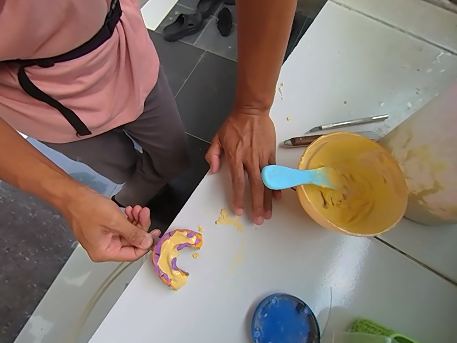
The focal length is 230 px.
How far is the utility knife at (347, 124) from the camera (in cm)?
37.5
